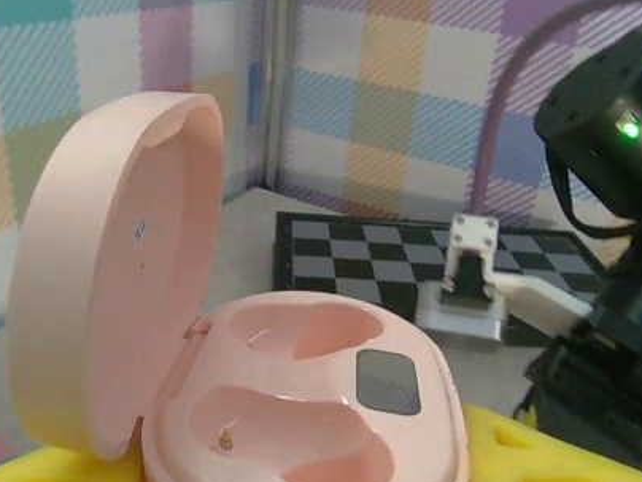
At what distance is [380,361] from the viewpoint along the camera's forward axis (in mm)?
89

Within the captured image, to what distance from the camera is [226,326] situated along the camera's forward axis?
9.5 cm

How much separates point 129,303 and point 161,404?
13mm

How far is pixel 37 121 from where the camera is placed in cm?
55.6

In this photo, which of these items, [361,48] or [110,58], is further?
[361,48]

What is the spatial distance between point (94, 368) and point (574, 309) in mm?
249

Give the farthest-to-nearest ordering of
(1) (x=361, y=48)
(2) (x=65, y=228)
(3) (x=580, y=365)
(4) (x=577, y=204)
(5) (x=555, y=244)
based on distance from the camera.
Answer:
(1) (x=361, y=48)
(4) (x=577, y=204)
(5) (x=555, y=244)
(3) (x=580, y=365)
(2) (x=65, y=228)

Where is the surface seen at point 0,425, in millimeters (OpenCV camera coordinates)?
(-236, 136, 455)

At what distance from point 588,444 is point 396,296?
0.346 meters

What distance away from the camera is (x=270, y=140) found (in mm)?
915

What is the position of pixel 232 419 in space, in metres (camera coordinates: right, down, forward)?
(-0.011, 0.021, 0.076)

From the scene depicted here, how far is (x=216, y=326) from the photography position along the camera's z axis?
0.095 metres

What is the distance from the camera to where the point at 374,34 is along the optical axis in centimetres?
81.0

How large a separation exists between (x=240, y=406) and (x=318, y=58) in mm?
828

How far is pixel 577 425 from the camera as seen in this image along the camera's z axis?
0.251m

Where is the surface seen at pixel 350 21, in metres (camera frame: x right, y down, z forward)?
(0.039, -0.292, 0.818)

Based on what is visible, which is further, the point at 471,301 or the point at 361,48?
the point at 361,48

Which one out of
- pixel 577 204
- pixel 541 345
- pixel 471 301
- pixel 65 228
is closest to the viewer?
pixel 65 228

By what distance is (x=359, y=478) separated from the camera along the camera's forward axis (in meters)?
0.071

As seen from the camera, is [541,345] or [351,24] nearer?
[541,345]

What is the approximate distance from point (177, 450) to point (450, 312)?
23.3cm

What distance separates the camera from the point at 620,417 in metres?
0.252

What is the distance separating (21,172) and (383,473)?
1.865 feet
